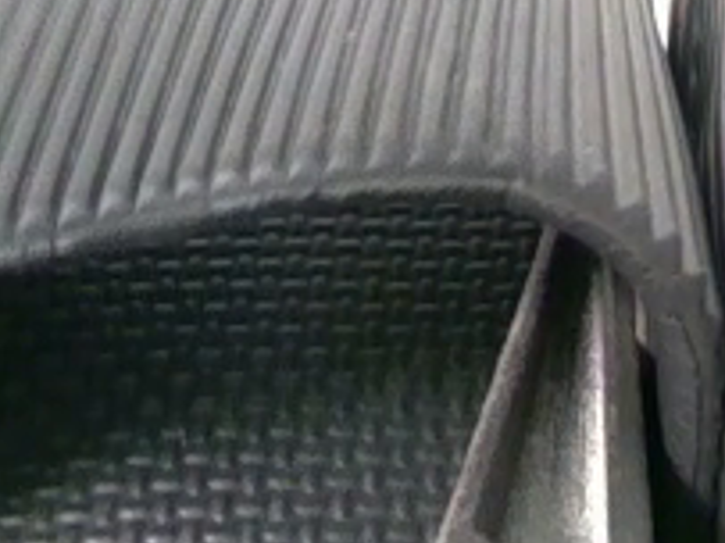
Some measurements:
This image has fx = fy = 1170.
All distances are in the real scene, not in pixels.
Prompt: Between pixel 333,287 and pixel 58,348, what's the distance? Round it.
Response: 3 cm

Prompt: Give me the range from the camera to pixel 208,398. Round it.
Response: 13 cm

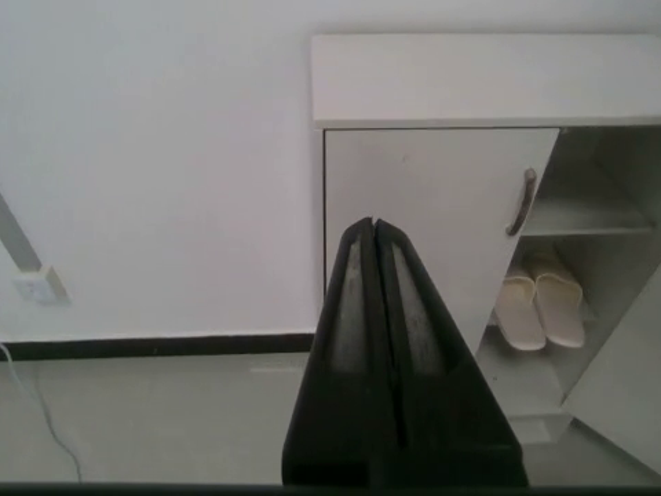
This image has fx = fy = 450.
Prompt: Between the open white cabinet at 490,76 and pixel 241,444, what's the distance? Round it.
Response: 90 cm

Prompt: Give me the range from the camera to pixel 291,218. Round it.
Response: 90 cm

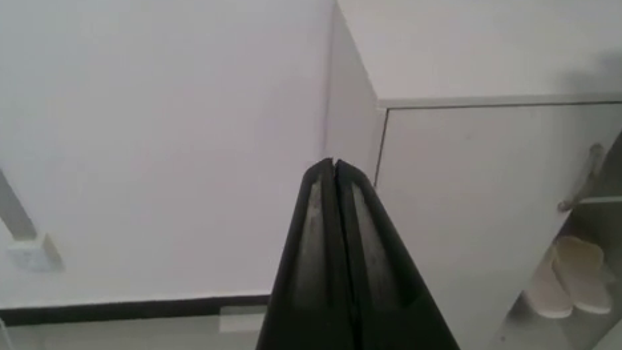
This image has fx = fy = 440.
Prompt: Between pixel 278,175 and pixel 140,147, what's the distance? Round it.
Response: 25 cm

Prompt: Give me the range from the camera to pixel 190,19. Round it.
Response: 62 cm

